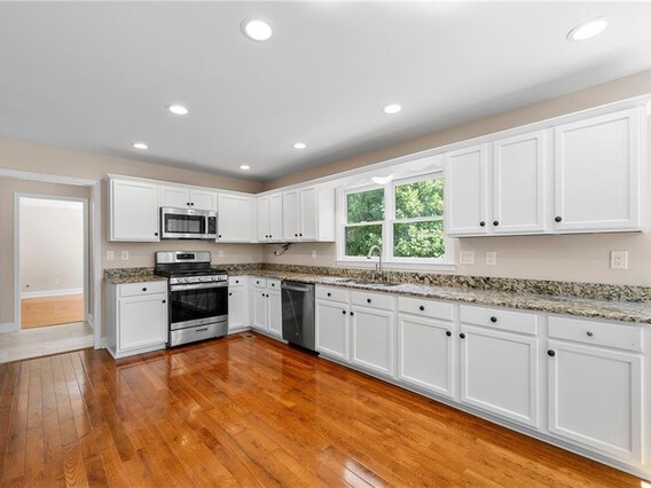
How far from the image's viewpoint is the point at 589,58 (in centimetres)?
203

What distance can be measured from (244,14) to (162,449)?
265cm

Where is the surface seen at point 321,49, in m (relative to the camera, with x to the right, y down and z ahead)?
(-0.03, -1.20, 1.89)

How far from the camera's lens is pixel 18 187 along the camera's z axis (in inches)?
186

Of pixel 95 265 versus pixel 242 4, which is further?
pixel 95 265

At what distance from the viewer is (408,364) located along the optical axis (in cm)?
274

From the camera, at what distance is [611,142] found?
204 cm

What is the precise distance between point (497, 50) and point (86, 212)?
5.92 meters

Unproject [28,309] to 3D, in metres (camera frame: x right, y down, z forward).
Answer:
(-6.09, 1.35, 6.17)

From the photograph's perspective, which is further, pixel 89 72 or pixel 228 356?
pixel 228 356

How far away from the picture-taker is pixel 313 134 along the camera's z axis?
133 inches

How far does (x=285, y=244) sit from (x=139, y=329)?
240 cm

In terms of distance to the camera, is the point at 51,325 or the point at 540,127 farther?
the point at 51,325

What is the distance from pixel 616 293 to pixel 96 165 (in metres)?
5.57

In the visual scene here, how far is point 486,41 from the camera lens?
1.83 metres

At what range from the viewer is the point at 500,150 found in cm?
248

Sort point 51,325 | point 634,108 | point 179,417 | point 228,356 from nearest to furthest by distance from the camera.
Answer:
point 634,108, point 179,417, point 228,356, point 51,325

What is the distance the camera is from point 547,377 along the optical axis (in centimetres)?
202

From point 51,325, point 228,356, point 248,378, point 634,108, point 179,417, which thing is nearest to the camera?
point 634,108

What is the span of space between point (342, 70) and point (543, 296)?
2.31 metres

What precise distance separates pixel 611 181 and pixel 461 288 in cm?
135

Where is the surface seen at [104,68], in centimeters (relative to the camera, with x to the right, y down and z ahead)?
(-151, -120, 206)

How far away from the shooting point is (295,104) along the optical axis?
2.66 meters
